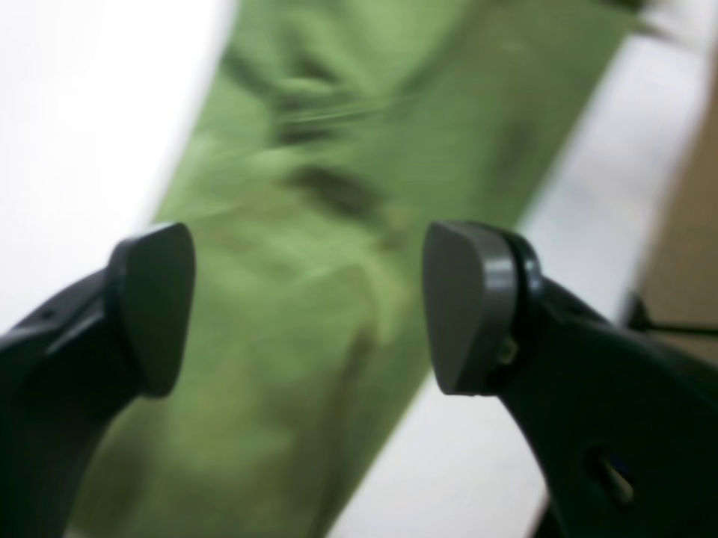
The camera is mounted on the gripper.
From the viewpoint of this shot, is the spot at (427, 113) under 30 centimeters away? yep
